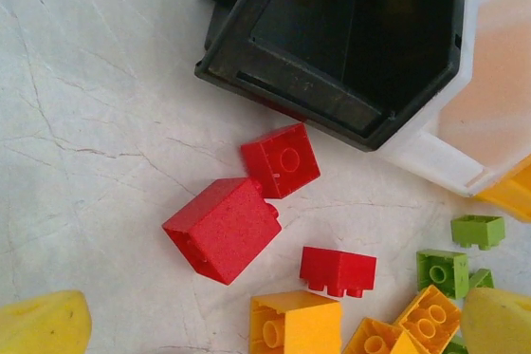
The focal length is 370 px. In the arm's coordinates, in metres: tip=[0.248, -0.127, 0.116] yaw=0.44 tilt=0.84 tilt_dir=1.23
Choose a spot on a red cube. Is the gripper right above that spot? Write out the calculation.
Red cube: at (227, 224)
Where the gripper would land: (139, 263)
Error right in the picture: about 0.027 m
Error up in the picture: about 0.018 m
Picture right, in the arm's axes = (cos(yaw), sin(yaw)) = (cos(0.44), sin(0.44)) = (0.905, 0.426)
Picture up, in the arm's axes = (-sin(yaw), cos(yaw)) = (-0.426, 0.905)
Move = error right * picture right + error up * picture up = 0.027 * (0.905, 0.426) + 0.018 * (-0.426, 0.905) = (0.017, 0.028) m
New position = tip + move = (0.248, -0.127) + (0.017, 0.028) = (0.265, -0.099) m
Length of the move = sqrt(0.017^2 + 0.028^2) = 0.033 m
Lined up (within 0.02 m)? 0.033 >= 0.02, so no
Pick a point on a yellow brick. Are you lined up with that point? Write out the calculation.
Yellow brick: at (294, 326)
Where the gripper would land: (139, 263)
Error right in the picture: about 0.066 m
Error up in the picture: about -0.032 m
Picture right, in the arm's axes = (cos(yaw), sin(yaw)) = (cos(0.44), sin(0.44)) = (0.905, 0.426)
Picture up, in the arm's axes = (-sin(yaw), cos(yaw)) = (-0.426, 0.905)
Move = error right * picture right + error up * picture up = 0.066 * (0.905, 0.426) + (-0.032) * (-0.426, 0.905) = (0.073, -0.001) m
New position = tip + move = (0.248, -0.127) + (0.073, -0.001) = (0.321, -0.128) m
Length of the move = sqrt(0.073^2 + (-0.001)^2) = 0.073 m
Lined up (within 0.02 m)? 0.073 >= 0.02, so no
